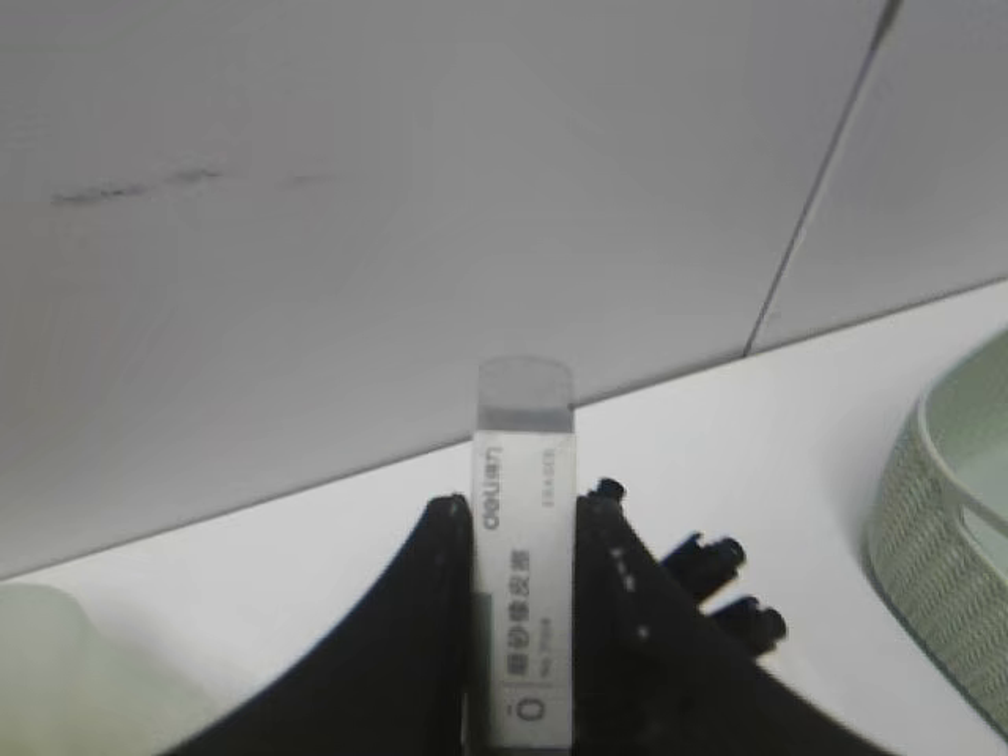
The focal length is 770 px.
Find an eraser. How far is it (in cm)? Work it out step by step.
Position in the image: (523, 552)
Endpoints: (473, 555), (572, 555)
Size in the image = 572 - 473 = 99 px
Real size ≈ 1.3 cm
Distance = focal length · real size / size in the image = 770 · 1.3 / 99 = 10.1 cm
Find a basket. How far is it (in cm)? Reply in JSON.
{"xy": [945, 537], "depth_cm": 26.2}
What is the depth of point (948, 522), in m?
0.258
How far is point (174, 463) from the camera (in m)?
0.285
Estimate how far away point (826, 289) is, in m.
0.388
